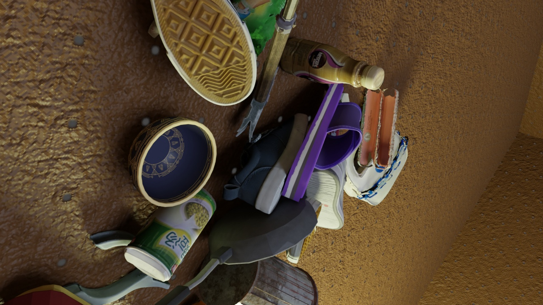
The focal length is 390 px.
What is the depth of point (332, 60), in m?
0.56
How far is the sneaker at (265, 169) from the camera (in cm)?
62.9
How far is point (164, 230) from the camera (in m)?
0.48
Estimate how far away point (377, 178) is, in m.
0.91
